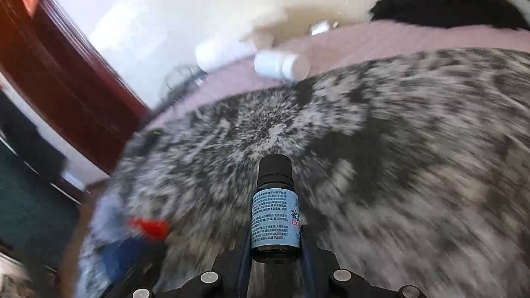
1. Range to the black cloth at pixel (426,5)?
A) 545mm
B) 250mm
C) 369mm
B
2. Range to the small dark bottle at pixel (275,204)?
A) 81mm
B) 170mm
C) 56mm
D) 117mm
D
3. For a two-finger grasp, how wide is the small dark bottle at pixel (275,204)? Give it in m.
0.024m
